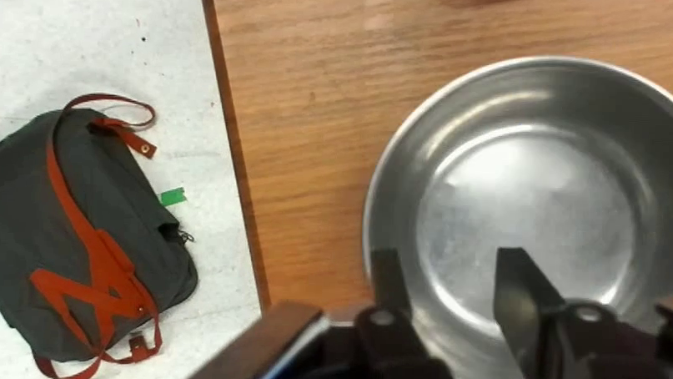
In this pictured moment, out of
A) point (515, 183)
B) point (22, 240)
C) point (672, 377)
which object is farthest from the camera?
point (22, 240)

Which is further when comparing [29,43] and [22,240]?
[29,43]

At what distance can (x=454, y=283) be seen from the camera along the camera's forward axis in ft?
0.798

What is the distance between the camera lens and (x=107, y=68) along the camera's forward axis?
1.037 m

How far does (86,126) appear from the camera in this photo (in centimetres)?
96.1

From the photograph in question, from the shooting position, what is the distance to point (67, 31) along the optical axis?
104.3 centimetres

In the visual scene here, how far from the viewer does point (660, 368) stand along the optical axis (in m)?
0.106

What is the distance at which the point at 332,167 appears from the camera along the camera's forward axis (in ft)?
0.875

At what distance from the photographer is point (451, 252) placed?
0.242 m

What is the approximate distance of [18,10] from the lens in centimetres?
104.9

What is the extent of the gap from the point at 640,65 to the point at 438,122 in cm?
9.7

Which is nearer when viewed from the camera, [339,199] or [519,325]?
[519,325]

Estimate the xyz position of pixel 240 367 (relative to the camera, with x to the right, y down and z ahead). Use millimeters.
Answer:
(-16, 30, 103)

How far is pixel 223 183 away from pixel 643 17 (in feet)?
2.718

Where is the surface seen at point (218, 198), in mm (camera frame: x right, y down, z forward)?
(-195, 15, 1021)

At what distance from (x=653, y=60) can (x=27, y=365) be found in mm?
1097

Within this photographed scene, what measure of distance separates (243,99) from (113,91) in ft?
2.773
